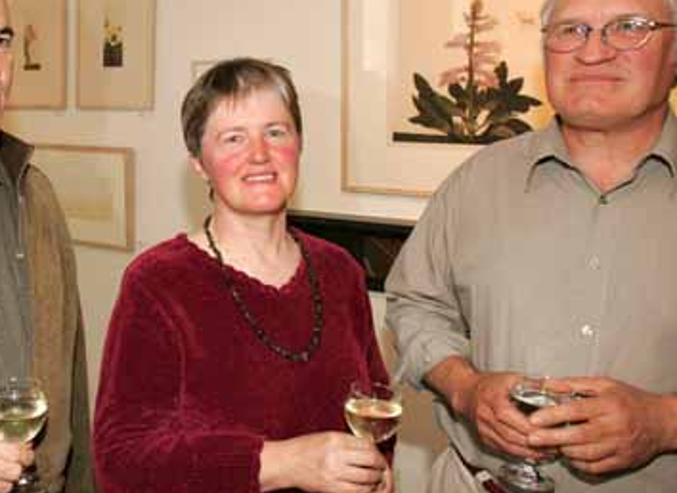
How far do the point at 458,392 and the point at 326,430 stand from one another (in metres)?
0.33

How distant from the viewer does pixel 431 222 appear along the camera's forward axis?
2.07 meters

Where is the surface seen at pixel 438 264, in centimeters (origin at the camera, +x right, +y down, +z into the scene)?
(25, 5, 205)

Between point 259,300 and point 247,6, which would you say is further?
point 247,6

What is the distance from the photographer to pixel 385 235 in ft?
10.7

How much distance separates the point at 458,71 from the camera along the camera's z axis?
3.10 meters

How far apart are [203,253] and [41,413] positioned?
48 centimetres

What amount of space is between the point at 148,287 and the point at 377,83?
6.30 feet

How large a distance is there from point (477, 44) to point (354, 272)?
147 centimetres

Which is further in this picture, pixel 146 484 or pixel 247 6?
pixel 247 6

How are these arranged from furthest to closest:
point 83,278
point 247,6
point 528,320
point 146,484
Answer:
point 83,278 > point 247,6 > point 528,320 > point 146,484

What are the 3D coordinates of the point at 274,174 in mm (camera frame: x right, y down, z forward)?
(-141, -156, 1698)

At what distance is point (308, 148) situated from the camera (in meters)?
3.51

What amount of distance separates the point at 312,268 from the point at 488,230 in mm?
439

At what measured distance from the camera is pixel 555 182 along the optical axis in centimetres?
190

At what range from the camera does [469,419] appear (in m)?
1.85

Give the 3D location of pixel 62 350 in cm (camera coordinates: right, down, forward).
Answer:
(-63, 24, 173)

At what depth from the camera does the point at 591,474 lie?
1.71 meters

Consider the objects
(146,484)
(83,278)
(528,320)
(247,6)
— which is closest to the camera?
(146,484)

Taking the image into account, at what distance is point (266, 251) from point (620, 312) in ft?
2.56

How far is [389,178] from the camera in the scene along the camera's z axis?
3302 mm

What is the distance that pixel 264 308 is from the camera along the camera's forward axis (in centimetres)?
169
